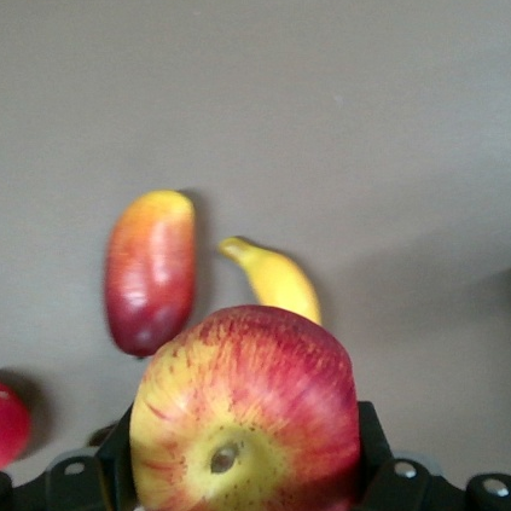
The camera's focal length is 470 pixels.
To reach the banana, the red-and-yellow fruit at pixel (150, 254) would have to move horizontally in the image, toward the right.
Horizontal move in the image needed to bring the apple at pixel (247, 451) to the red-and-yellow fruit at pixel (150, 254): left.
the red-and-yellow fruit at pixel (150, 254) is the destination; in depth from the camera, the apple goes farther
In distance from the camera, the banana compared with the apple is farther.
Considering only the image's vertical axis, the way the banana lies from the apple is up.
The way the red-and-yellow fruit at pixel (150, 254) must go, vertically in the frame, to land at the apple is down.
